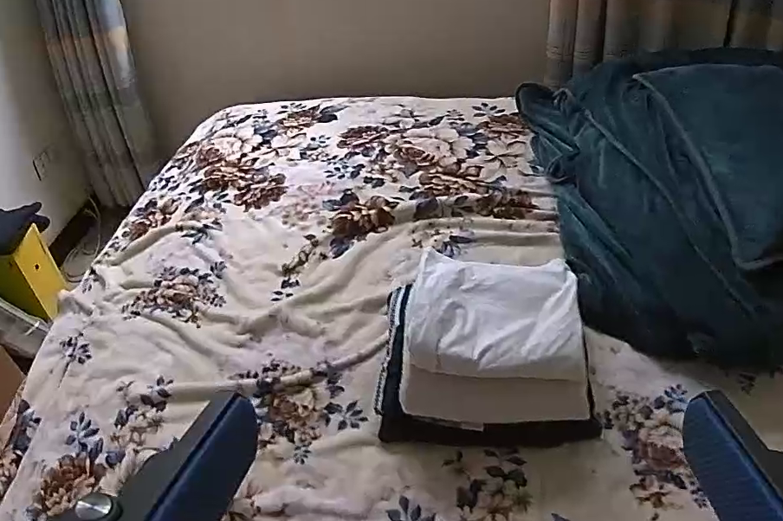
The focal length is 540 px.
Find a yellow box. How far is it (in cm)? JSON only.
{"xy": [27, 274], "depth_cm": 106.5}
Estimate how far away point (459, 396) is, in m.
0.612
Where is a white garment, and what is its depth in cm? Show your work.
Location: (479, 318)
Edge pixels: (407, 310), (581, 323)
Apparent size = √((581 - 407)² + (323 - 310)²) = 174 px
Actual size ≈ 21.6 cm
Depth = focal length · actual size / apparent size = 540 · 21.6 / 174 = 67.0 cm
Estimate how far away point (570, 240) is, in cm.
91.0
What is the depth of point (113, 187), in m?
1.619
